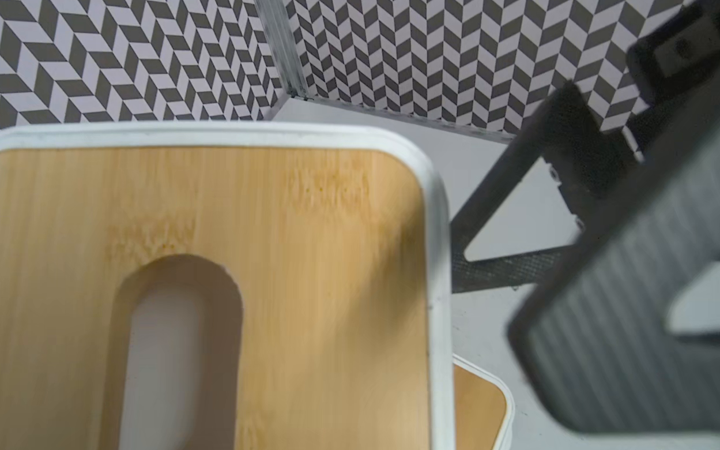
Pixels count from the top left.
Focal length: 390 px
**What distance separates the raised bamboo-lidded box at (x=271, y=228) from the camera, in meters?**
Around 0.094 meters.

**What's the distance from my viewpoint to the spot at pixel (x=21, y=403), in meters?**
Around 0.077 meters.

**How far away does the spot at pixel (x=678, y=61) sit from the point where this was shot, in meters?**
Around 0.130 meters.

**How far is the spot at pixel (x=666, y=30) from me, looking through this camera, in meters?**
Around 0.135 meters.

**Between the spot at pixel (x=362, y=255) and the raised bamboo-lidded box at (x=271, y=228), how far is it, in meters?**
Around 0.023 meters.

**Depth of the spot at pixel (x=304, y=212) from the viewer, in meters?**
Around 0.095 meters.

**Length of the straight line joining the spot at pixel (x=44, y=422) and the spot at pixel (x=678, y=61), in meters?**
Around 0.192 meters.

